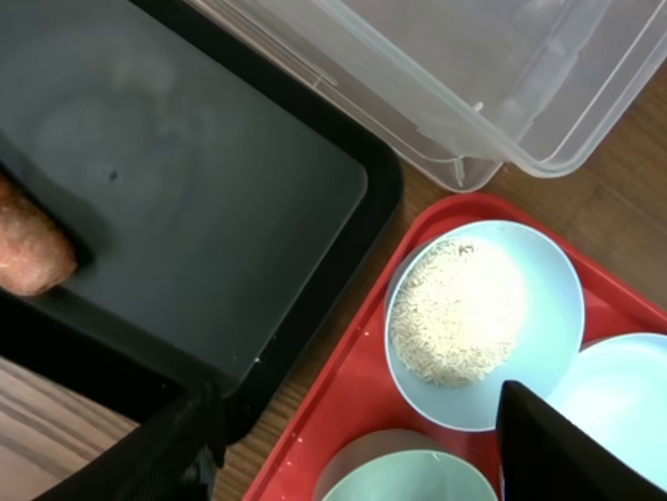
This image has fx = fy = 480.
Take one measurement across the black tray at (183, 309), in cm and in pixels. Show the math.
Actual span ≈ 19.1 cm
Opposite edges: (16, 361), (185, 6)
Span in the image = √((185 - 16)² + (361 - 6)²) = 393 px
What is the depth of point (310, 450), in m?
0.299
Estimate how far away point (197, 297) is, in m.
0.273
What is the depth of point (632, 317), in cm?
33.5
